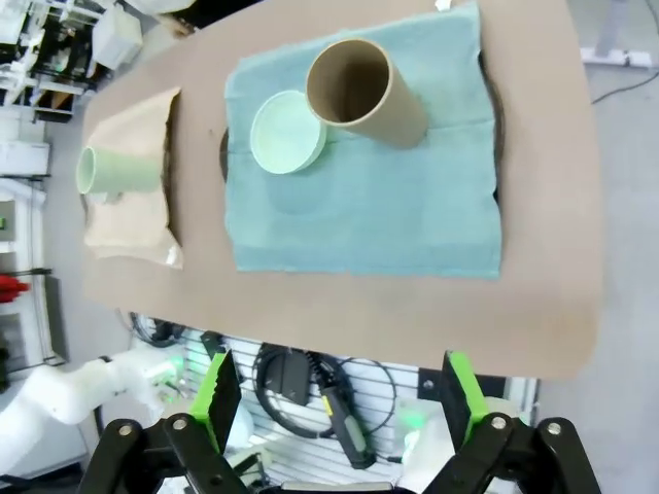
Camera-to-pixel [394, 316] range (centimetres)? Answer in a sentence.

The distance between the lens and pixel [394, 316] is 48 cm.

Camera-to-pixel [327, 454] range (centimetres)? Answer in a sentence.

The distance between the lens and pixel [327, 454] is 72 cm.

Camera-to-pixel [637, 97] range (centimetres)? Answer in a sentence.

The distance between the lens and pixel [637, 97] is 94 cm.

Camera-to-pixel [617, 206] range (centimetres)? Answer in a sentence.

The distance between the lens and pixel [617, 206] is 103 cm.

